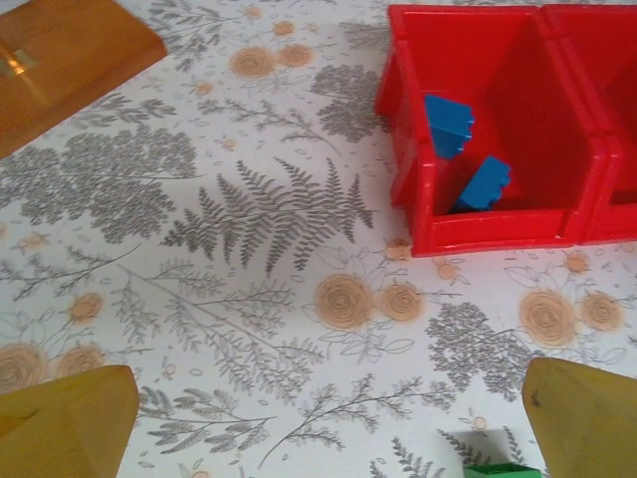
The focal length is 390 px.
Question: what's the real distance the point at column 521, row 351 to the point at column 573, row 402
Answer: roughly 8.4 inches

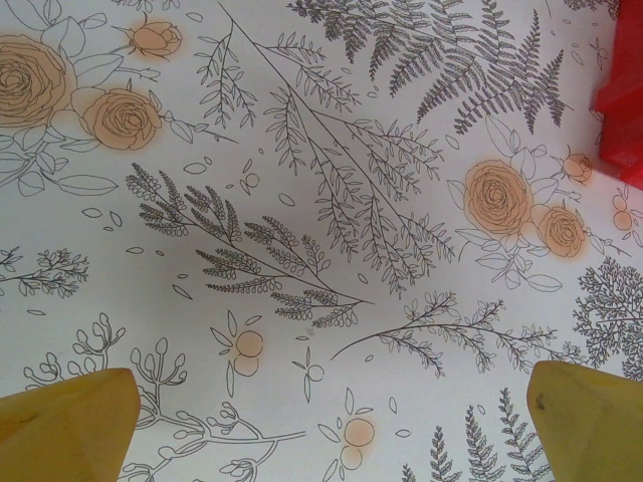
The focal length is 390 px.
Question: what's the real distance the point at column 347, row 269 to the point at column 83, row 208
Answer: roughly 4.2 inches

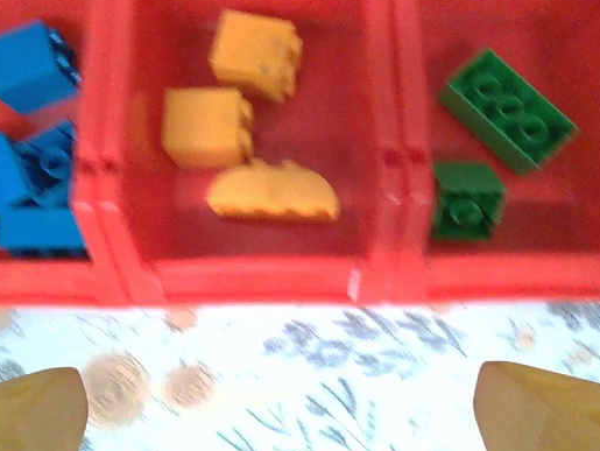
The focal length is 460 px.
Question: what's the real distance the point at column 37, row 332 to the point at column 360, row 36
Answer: roughly 9.0 inches

